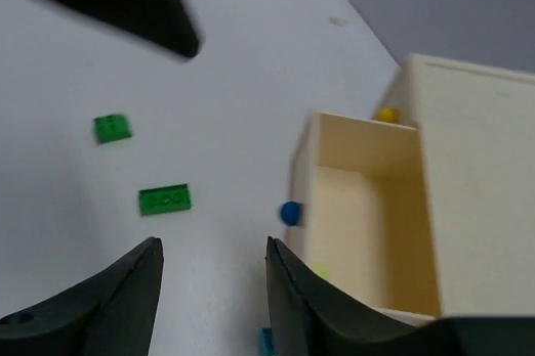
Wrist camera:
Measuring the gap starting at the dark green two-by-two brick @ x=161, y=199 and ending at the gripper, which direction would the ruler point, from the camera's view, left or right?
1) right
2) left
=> 1)
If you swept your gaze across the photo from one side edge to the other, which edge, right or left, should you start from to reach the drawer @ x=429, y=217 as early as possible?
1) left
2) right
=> 2)
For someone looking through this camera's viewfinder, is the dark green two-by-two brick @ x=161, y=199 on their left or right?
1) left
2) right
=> 1)
